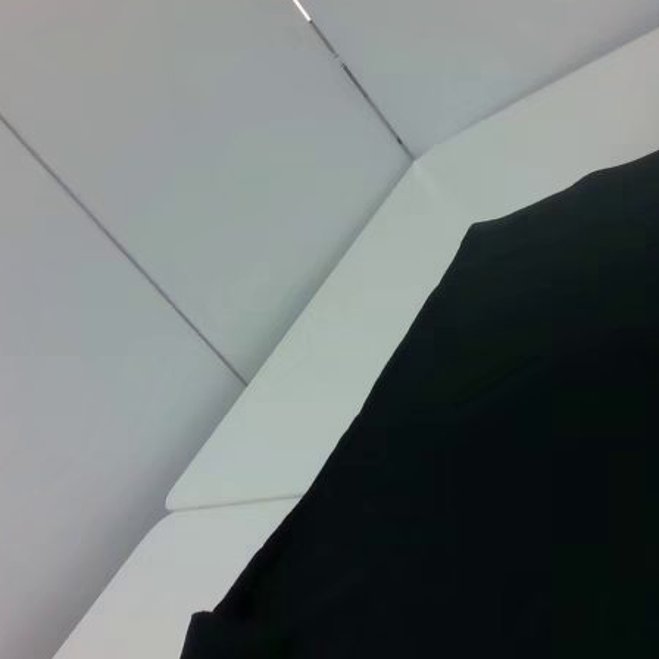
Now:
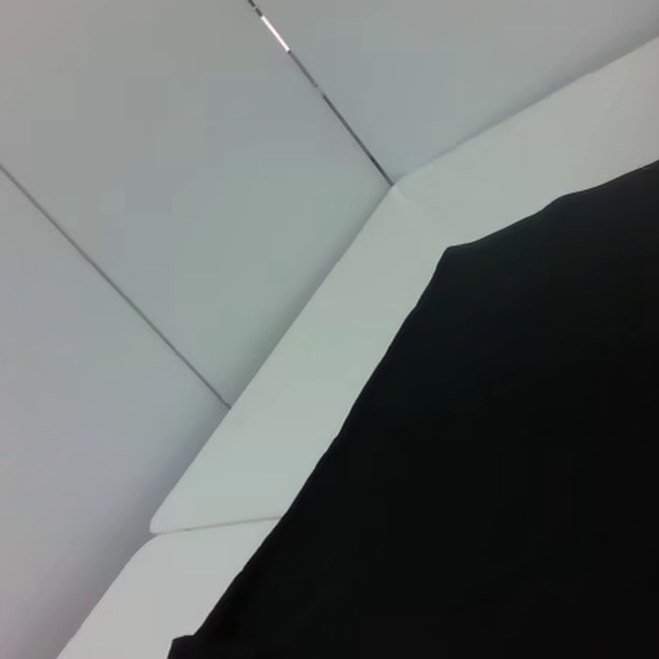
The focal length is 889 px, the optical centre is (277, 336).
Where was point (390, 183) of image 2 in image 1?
[412, 158]
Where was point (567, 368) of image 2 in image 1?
[600, 349]
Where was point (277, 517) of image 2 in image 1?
[297, 496]
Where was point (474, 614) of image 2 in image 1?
[505, 600]
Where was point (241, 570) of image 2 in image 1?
[261, 549]
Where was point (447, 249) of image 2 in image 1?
[472, 225]
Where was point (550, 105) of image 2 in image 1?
[579, 78]
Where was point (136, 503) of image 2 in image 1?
[151, 480]
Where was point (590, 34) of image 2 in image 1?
[622, 6]
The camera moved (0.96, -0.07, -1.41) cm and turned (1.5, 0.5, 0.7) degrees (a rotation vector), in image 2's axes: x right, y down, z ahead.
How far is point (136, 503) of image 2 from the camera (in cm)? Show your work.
In image 1: (151, 480)
Lens distortion: small
With the camera's turn undone = (151, 480) rotated by (-1.5, -0.5, -0.7) degrees = (144, 506)
Shift in x = 144 - 136 = 8 px, too small to triangulate
Depth by eye ≈ 88.3 cm
